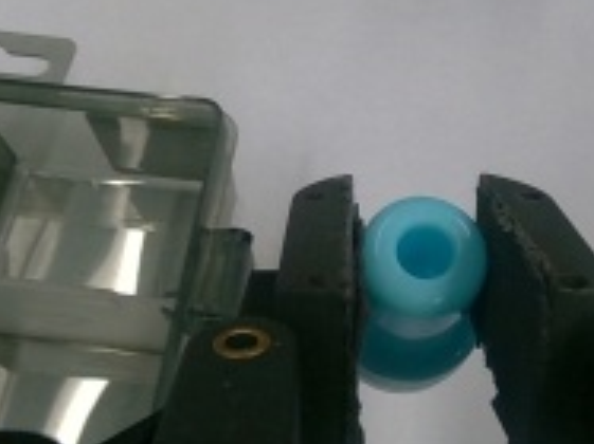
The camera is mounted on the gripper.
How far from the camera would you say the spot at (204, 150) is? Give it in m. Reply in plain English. The estimated depth of the spot at (204, 150) from the camera is 0.176 m.
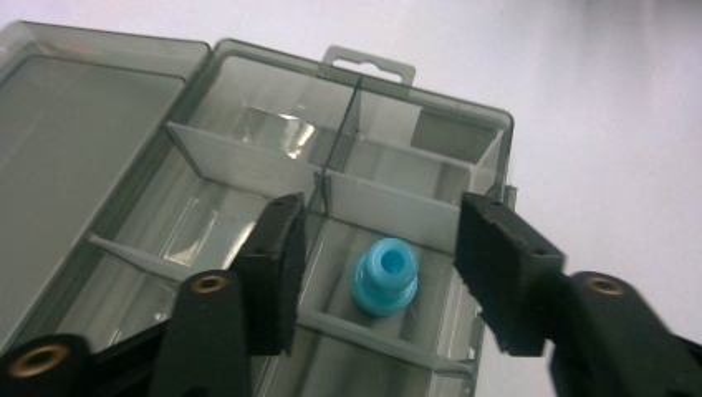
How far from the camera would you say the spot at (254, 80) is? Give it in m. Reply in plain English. The estimated depth of the spot at (254, 80) from the camera is 0.167 m.
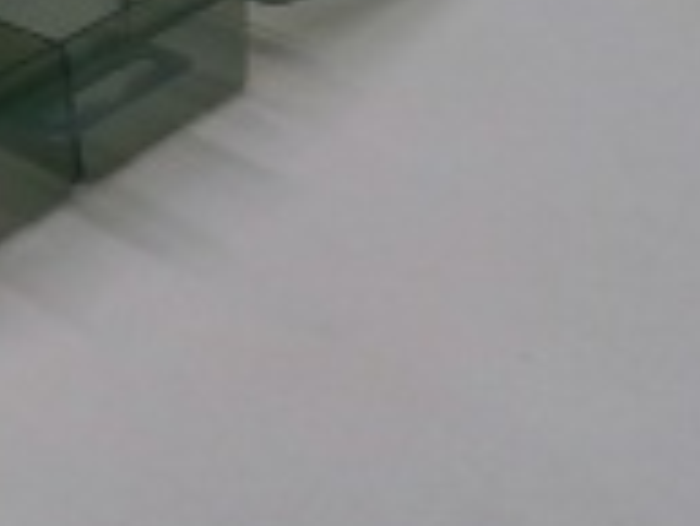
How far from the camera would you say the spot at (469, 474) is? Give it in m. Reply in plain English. The estimated depth of the spot at (469, 474) from the camera is 0.218 m.
